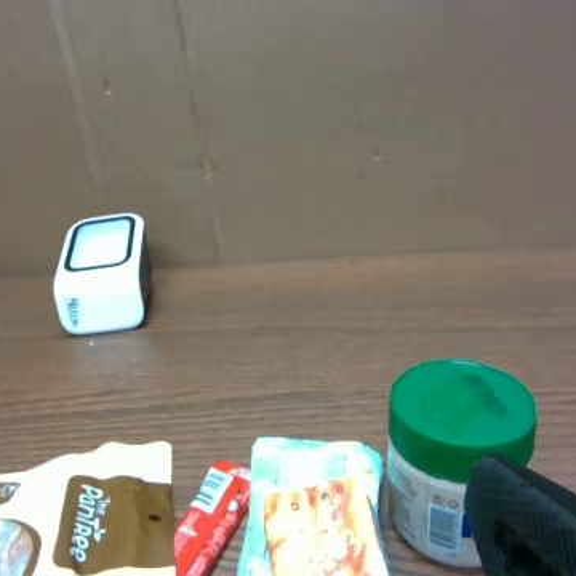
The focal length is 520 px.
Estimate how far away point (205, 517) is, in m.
0.301
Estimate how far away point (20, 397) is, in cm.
45.8
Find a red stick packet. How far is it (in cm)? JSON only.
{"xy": [216, 511], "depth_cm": 30.6}
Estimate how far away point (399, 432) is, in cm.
25.2
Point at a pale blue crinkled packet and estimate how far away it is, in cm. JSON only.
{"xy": [292, 463], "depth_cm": 30.8}
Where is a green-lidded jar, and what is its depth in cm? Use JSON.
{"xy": [461, 405], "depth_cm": 24.8}
